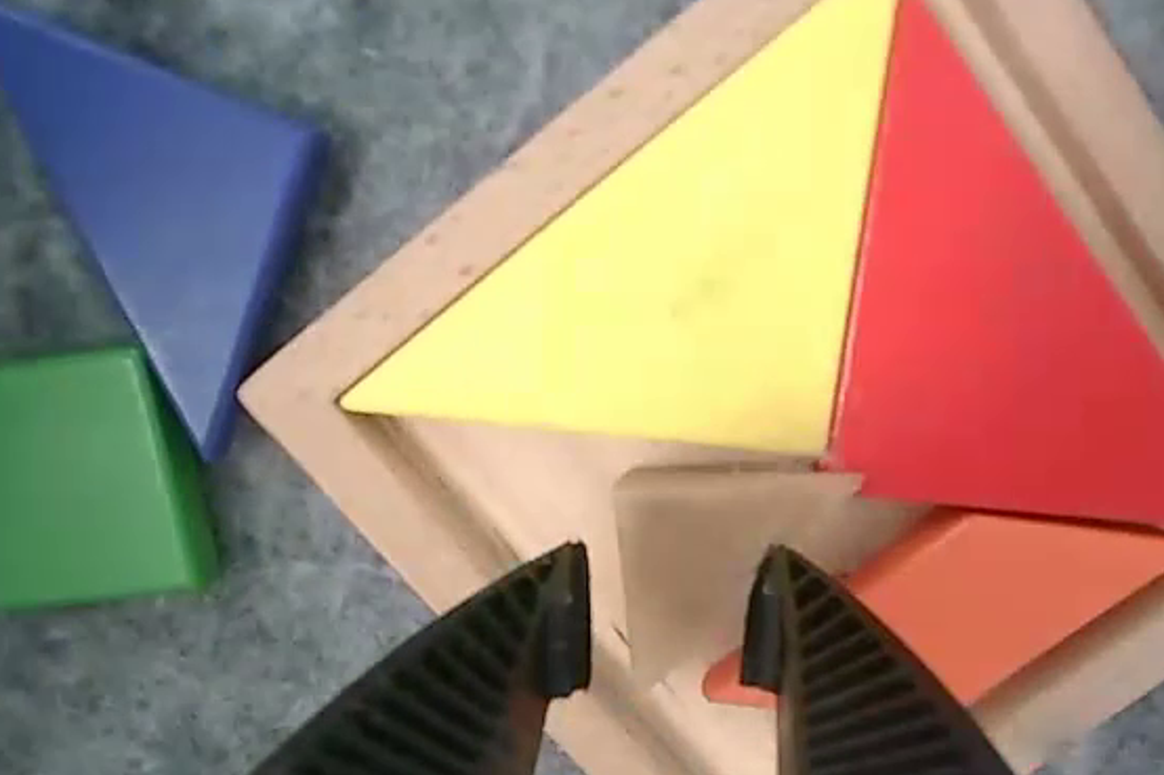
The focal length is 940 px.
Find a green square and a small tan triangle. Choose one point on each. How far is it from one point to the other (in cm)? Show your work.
Green square: pixel (76, 479), depth ≈ 13.6 cm
Small tan triangle: pixel (707, 519), depth ≈ 13.8 cm
Gap across the image ≈ 9.0 cm
Depth gap = 13.8 - 13.6 = 0.2 cm
Straight-line distance = sqrt(gap across the image^2 + depth gap^2) = sqrt(9.0^2 + 0.2^2) = 9.0 cm
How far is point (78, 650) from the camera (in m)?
0.150
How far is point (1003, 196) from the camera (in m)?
0.133
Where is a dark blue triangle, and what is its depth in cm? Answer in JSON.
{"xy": [169, 183], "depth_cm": 12.6}
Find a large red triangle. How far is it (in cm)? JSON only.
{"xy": [999, 341], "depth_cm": 13.7}
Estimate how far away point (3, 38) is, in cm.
12.1
